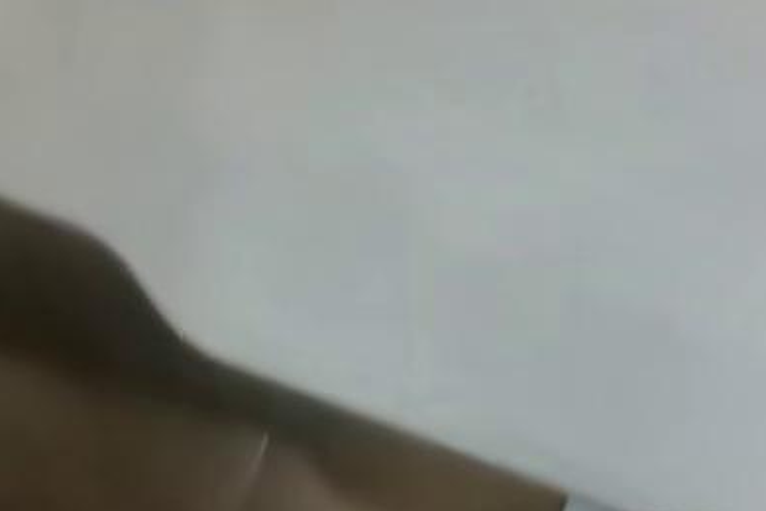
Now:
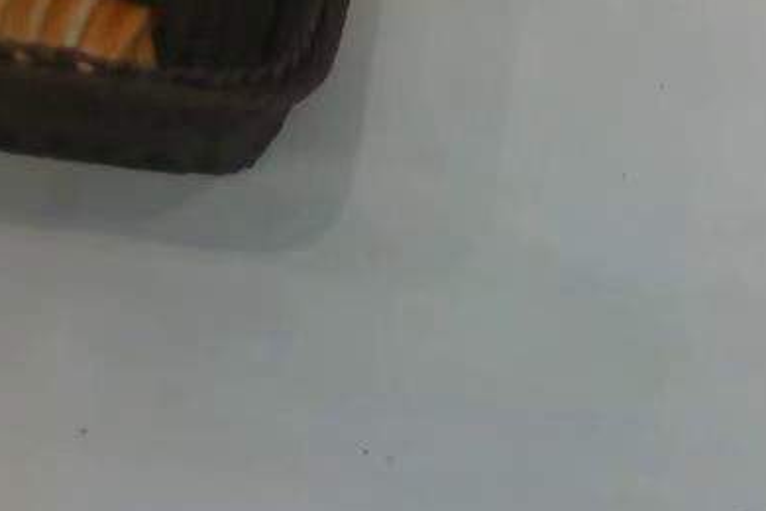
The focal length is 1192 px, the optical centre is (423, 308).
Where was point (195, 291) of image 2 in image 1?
out of view
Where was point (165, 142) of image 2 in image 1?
out of view
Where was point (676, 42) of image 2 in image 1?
out of view
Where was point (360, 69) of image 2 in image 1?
out of view
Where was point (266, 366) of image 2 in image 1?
out of view
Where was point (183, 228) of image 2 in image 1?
out of view
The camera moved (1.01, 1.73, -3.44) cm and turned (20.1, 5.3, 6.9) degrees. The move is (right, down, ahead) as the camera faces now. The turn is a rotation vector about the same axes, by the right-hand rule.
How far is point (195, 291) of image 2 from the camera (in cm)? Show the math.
Same point in image 1: out of view, so can't triangulate
Depth by eye ≈ 49.1 cm
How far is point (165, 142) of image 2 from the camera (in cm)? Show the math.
Same point in image 1: out of view, so can't triangulate
Depth by eye ≈ 47.5 cm
